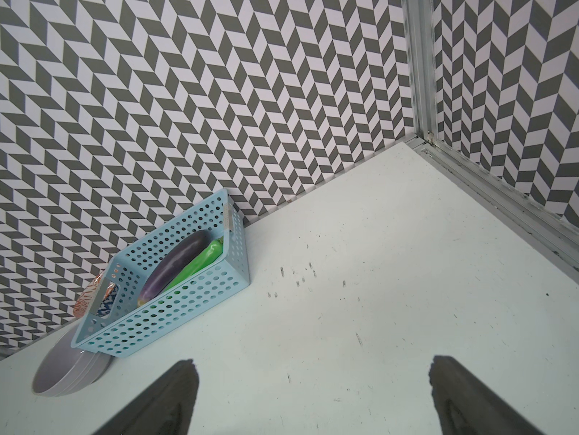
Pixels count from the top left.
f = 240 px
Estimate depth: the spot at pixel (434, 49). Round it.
about 43 centimeters

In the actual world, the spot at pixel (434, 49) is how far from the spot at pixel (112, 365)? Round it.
about 77 centimeters

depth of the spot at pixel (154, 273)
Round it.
about 47 centimeters

